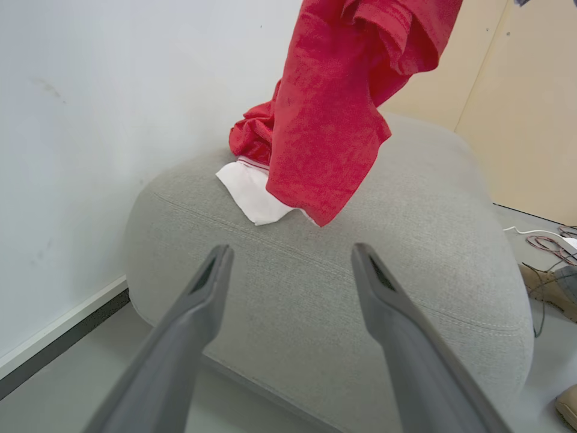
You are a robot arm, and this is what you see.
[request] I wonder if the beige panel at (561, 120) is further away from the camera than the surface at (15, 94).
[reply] Yes
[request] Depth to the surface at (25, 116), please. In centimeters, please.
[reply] Estimated at 34.9 cm.
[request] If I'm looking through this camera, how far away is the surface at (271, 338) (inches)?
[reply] Close to 13.8 in.
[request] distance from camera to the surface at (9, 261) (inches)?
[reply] That's 14.8 in.
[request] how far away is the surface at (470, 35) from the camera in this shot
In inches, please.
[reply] It's roughly 45.0 in from the lens.
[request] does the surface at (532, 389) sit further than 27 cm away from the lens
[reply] Yes
